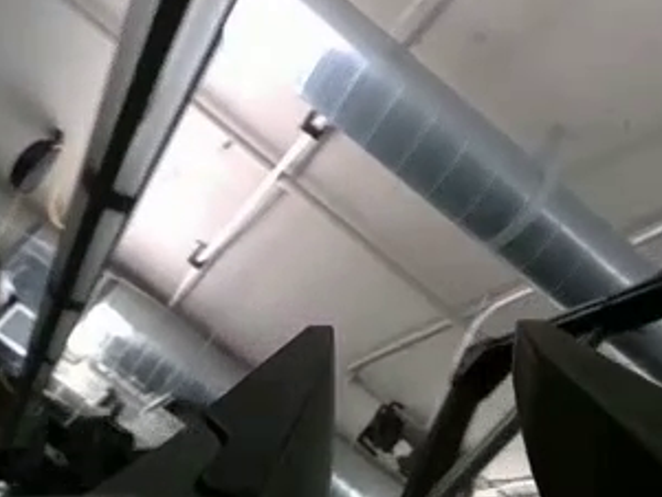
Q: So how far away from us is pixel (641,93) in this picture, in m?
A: 2.135 m.
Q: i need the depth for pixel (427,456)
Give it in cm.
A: 91.4 cm.
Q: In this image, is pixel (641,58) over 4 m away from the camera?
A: No.
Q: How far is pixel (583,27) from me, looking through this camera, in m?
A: 2.087 m.
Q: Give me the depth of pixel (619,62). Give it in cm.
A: 210.3 cm.
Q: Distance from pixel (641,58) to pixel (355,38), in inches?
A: 33.8 in.
